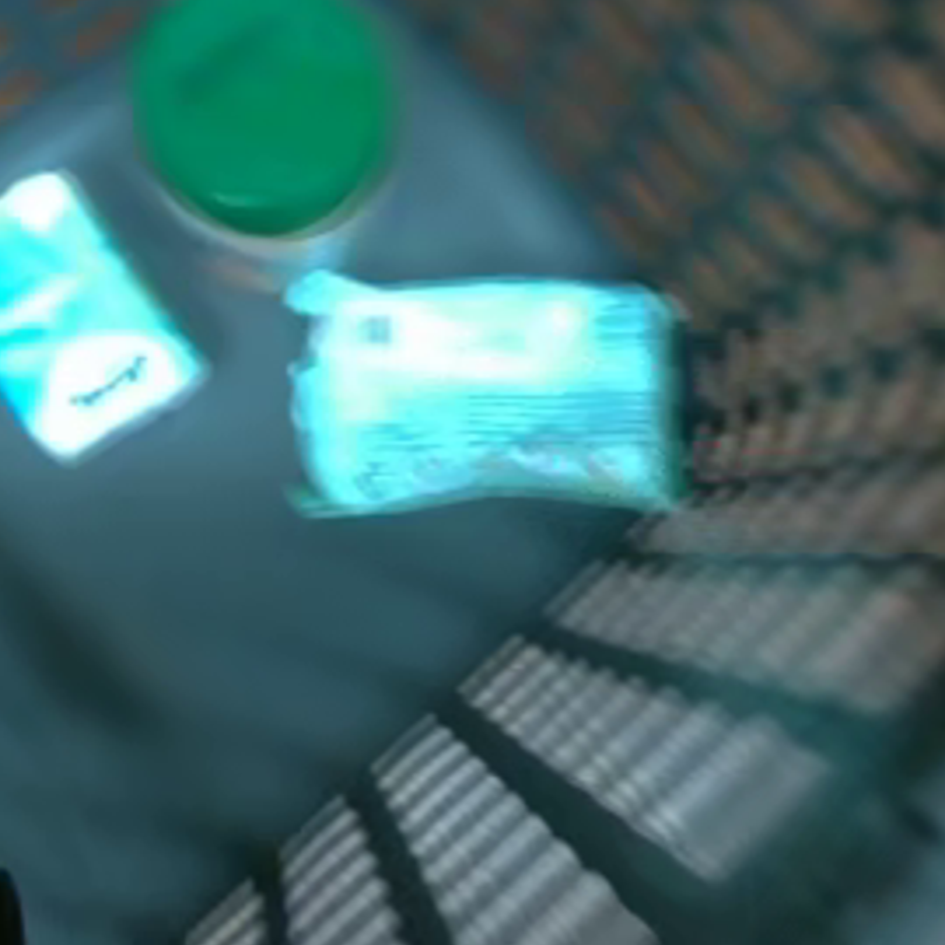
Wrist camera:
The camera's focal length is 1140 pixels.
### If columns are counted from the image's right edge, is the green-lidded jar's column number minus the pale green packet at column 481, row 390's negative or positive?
Positive.

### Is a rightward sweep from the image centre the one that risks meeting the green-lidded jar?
No.

